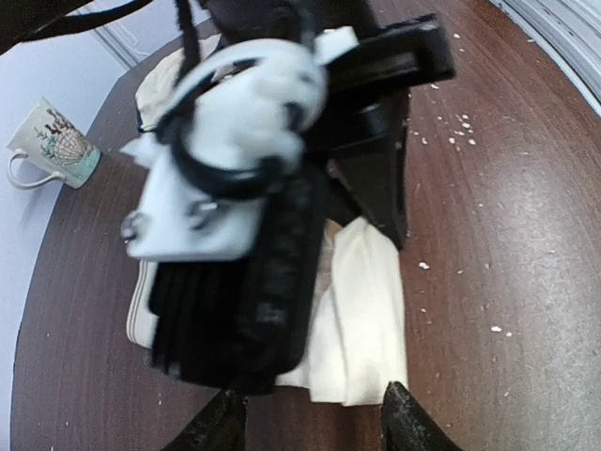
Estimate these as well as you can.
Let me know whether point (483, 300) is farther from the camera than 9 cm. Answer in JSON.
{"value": true}

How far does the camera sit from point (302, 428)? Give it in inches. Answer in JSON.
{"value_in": 5.7}

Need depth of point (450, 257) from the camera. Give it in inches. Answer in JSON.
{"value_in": 6.1}

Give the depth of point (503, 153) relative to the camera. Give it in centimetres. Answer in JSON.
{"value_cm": 16.5}

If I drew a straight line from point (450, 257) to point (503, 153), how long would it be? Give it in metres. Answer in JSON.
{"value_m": 0.078}

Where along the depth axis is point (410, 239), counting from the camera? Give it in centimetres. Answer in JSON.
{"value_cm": 16.7}

